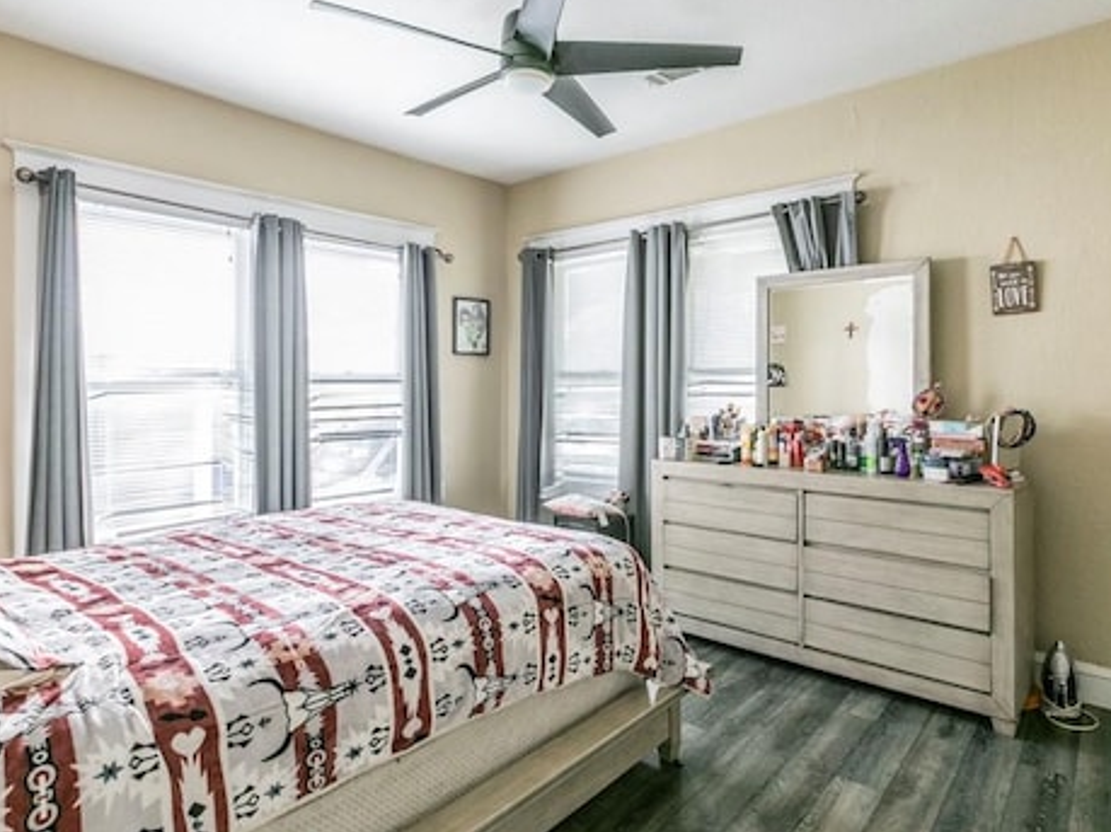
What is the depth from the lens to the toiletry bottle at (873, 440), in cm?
286.9
